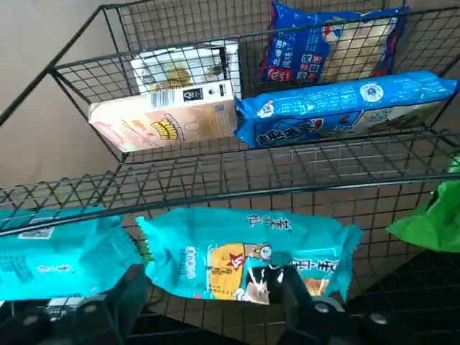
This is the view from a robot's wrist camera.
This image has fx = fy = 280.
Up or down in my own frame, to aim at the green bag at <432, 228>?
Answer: up
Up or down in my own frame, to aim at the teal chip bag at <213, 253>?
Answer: up
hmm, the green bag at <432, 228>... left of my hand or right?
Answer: right
